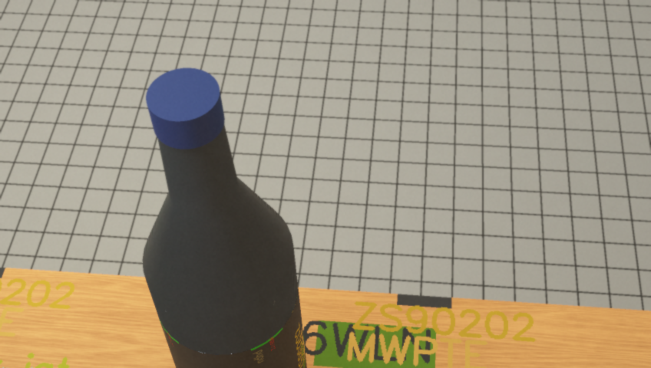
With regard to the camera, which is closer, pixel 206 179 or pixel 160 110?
pixel 160 110

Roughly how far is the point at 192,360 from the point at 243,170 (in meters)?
1.201

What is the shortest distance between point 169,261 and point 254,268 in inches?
1.58

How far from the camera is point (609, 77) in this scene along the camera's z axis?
1791mm

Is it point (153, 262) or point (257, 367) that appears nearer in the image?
point (153, 262)

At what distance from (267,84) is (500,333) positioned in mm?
1227

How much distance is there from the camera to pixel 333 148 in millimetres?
1705

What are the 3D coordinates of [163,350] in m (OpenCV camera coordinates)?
(-0.112, 0.115, 0.644)

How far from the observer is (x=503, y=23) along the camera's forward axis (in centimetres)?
189.6

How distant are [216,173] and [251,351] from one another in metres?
0.118

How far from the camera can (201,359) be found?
481 millimetres

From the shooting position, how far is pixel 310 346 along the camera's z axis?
0.642m

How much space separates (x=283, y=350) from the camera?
499 mm

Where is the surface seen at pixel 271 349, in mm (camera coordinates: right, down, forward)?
(-28, 86, 486)

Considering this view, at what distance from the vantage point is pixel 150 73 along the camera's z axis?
184.1 centimetres

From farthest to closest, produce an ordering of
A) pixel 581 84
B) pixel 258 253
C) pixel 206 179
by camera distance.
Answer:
pixel 581 84 → pixel 258 253 → pixel 206 179

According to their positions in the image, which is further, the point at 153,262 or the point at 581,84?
the point at 581,84

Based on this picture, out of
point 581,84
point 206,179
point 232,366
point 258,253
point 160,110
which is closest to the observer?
point 160,110

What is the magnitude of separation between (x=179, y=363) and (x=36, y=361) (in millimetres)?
184

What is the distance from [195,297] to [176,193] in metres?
0.058

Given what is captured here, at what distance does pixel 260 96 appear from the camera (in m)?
1.793

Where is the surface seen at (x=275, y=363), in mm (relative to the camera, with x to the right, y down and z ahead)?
(-27, 96, 500)

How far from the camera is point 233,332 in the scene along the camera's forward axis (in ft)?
1.499
